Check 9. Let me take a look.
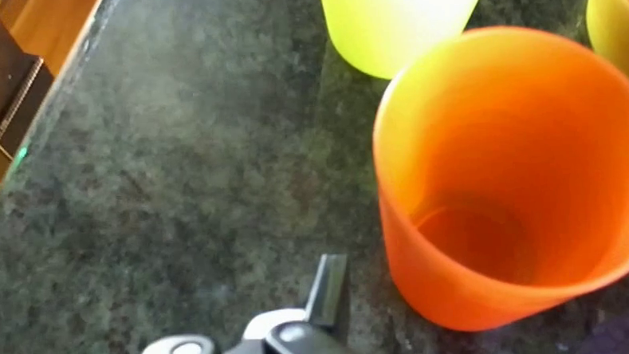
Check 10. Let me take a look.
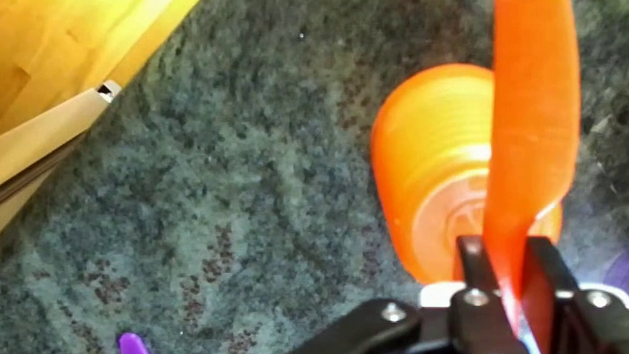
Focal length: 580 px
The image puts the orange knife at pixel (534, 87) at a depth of 14.2 cm.
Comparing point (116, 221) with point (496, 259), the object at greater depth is point (116, 221).
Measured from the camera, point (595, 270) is 27.9 cm away.
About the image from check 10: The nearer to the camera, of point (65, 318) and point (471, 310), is point (471, 310).
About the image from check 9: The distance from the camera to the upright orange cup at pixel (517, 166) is 19.4 cm.
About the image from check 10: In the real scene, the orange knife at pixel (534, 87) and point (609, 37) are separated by 12.4 cm, point to point.
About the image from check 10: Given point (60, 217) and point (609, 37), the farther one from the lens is point (60, 217).
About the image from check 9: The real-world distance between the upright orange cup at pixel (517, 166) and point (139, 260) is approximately 13.9 cm.
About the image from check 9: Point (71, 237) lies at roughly 22.5 cm from the camera.
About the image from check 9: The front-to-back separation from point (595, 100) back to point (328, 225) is 6.7 cm.
